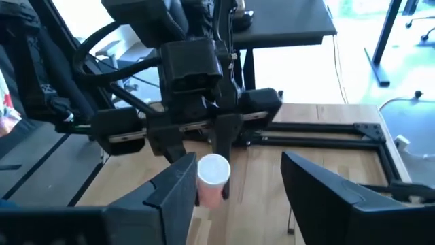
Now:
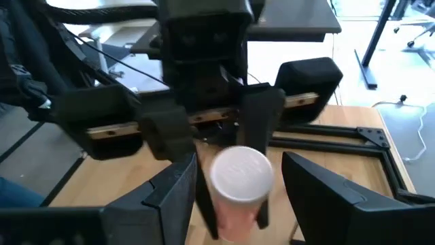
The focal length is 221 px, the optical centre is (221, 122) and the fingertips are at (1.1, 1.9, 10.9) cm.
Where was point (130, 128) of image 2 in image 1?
[138, 135]
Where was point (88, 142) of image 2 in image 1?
[108, 145]
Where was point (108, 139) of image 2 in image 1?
[121, 142]
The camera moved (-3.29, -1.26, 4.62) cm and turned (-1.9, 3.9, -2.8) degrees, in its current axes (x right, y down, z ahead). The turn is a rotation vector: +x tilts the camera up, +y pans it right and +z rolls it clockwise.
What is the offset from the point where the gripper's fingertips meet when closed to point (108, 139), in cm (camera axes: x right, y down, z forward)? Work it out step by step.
Match in image 1: (121, 142)
Lens distortion: small
Without the rotation = (121, 142) rotated by (1.9, -3.9, 2.8) degrees = (102, 130)
Parallax in y = 130 - 139 = -9 px, too small to triangulate
Depth: about 13.5 cm
Right of the camera = (x - centre x) * depth / focal length = (108 - 221) * 13.5 / 221 = -6.9 cm
Down from the camera = (y - centre y) * depth / focal length = (139 - 122) * 13.5 / 221 = 1.0 cm
Offset = (right, down, depth) - fingertips = (-6.9, 1.0, 13.5) - (1.1, 1.9, 10.9) = (-8.0, -0.9, 2.6) cm
Would closing now pinch that exact spot? no
